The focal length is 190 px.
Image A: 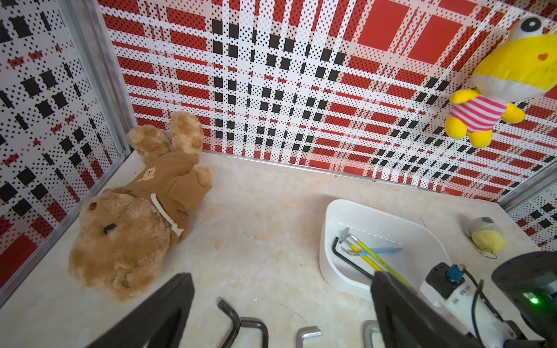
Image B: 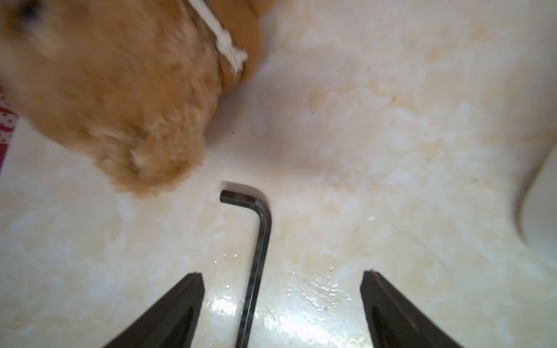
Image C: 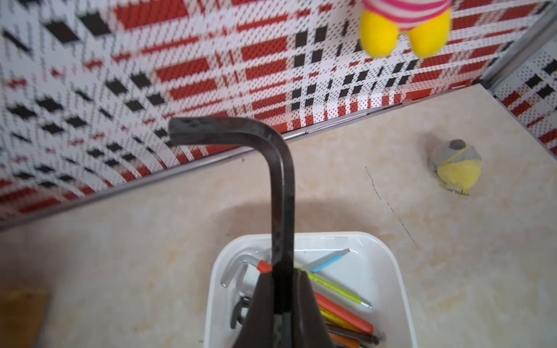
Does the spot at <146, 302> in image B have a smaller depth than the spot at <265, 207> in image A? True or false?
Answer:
true
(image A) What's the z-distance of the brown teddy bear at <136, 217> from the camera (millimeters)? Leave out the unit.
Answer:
267
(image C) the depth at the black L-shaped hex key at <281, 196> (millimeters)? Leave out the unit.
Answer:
82
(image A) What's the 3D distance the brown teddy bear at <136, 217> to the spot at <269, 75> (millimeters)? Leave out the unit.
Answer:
358
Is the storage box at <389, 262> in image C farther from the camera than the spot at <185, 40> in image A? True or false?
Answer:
false
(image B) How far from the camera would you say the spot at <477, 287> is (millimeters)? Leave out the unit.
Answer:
175
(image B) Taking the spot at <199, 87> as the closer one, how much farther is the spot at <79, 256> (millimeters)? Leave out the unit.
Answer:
58
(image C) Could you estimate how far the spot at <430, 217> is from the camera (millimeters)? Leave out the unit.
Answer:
353
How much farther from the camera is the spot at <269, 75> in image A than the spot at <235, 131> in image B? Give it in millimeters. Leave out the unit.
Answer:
268
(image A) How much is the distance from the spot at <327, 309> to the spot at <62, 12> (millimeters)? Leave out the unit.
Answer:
637
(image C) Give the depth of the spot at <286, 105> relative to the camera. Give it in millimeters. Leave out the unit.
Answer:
400
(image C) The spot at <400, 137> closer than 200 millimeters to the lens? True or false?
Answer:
false
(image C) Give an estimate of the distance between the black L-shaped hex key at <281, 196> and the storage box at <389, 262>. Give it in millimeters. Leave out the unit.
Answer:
263
